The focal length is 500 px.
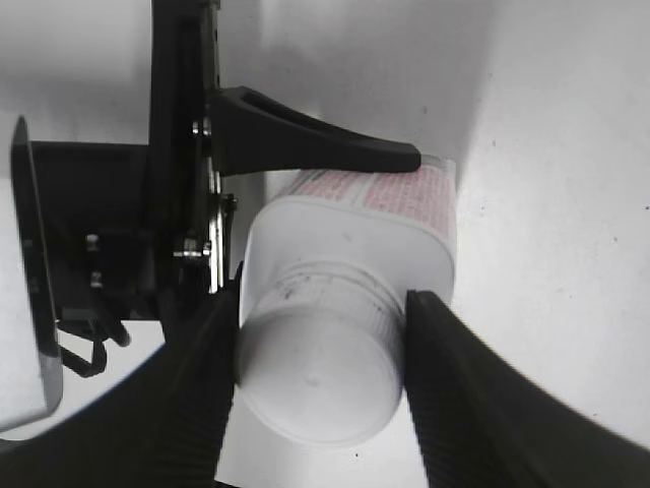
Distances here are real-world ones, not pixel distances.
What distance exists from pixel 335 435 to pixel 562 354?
15.8cm

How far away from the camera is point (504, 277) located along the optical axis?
21.7 centimetres

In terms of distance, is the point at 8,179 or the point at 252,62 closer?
the point at 8,179

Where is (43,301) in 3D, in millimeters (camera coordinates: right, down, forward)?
(-59, 16, 104)

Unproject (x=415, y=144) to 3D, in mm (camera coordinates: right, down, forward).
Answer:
(36, -32, 201)

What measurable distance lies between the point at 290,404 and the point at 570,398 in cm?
18.0

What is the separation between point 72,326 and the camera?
184 millimetres

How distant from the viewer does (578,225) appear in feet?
0.651

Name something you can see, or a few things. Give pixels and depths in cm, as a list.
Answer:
- cap [316,379]: 10.6 cm

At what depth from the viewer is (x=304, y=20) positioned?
0.192 m

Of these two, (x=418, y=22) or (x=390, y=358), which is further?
(x=418, y=22)

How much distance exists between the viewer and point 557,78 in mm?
178

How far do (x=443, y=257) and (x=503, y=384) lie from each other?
0.047m

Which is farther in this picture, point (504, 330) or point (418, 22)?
point (504, 330)

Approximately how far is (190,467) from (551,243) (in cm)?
17.1

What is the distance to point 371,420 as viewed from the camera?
0.107 metres

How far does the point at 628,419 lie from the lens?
0.770 feet

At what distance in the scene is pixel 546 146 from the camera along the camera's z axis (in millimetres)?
189
